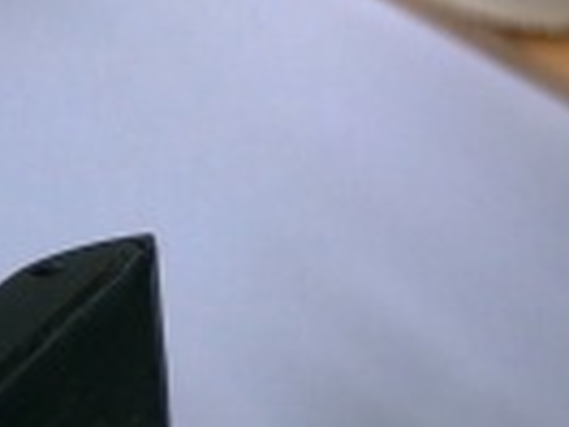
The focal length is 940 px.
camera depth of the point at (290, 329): 165 mm
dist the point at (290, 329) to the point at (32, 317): 89 mm
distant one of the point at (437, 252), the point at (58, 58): the point at (58, 58)
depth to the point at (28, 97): 221 mm
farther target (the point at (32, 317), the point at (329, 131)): the point at (329, 131)
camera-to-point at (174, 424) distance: 164 mm
